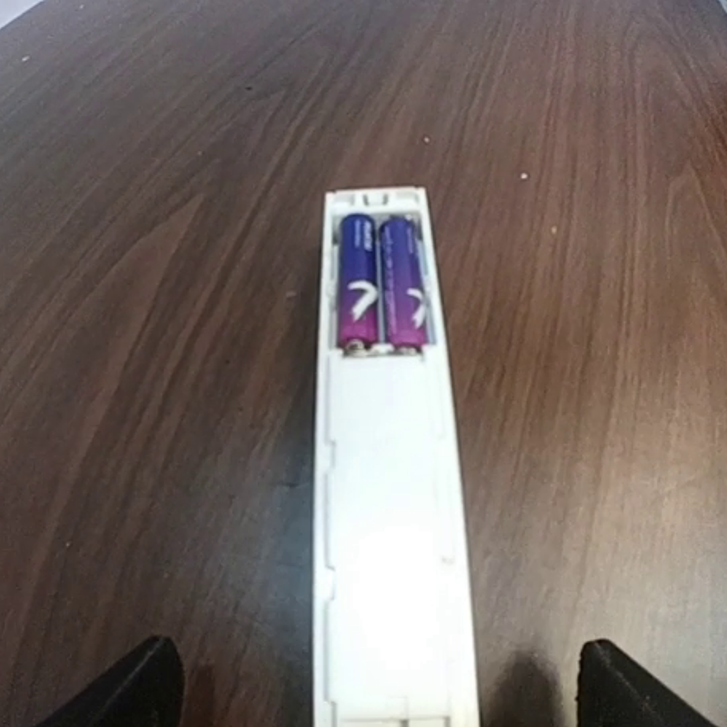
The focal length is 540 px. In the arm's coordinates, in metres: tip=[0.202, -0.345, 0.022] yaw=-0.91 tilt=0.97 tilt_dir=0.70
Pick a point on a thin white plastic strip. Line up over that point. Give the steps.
Thin white plastic strip: at (393, 606)
Where the gripper would land: (378, 673)
Gap right in the image: about 0.003 m
Gap up in the image: about 0.013 m
Image right, in the arm's axes = (cos(yaw), sin(yaw)) = (cos(-0.91), sin(-0.91)) = (0.614, -0.790)
Image up, in the arm's axes = (-sin(yaw), cos(yaw)) = (0.790, 0.614)
Move = gap right * image right + gap up * image up = 0.003 * (0.614, -0.790) + 0.013 * (0.790, 0.614) = (0.012, 0.006) m
New position = tip + move = (0.202, -0.345) + (0.012, 0.006) = (0.214, -0.339) m
Length of the move = sqrt(0.012^2 + 0.006^2) = 0.013 m
Lined up already (within 0.02 m)? 0.013 < 0.02, so yes
